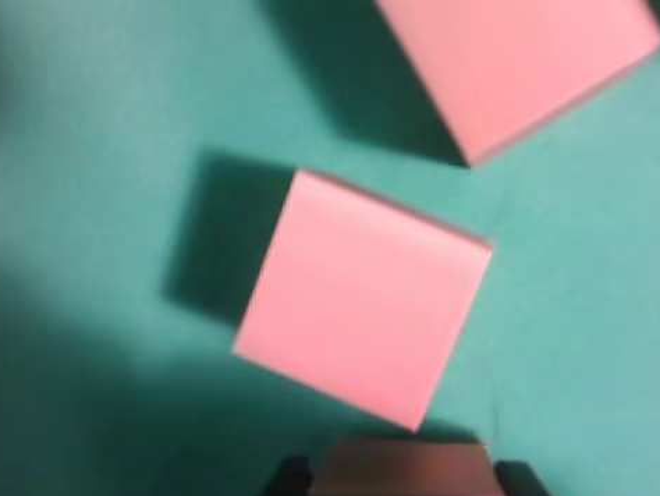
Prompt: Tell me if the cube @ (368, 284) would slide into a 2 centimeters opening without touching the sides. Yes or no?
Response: No

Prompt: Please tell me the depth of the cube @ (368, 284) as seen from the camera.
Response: Approximately 0.098 meters

